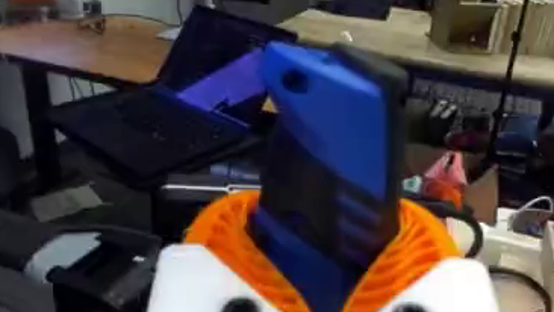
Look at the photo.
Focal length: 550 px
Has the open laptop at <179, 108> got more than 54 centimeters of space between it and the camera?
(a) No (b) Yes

(b)

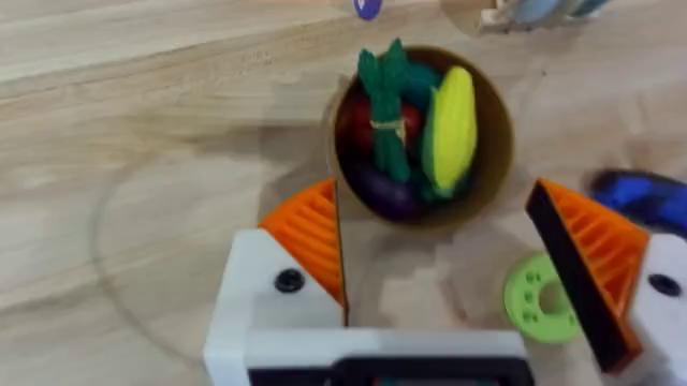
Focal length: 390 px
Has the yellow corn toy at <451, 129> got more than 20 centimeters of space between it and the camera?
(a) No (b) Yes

(b)

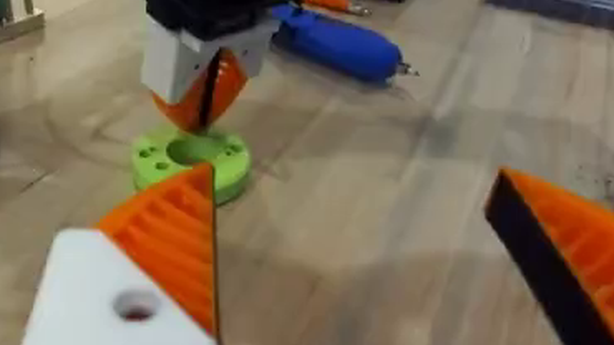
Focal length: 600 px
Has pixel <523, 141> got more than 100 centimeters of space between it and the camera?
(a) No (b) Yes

(a)

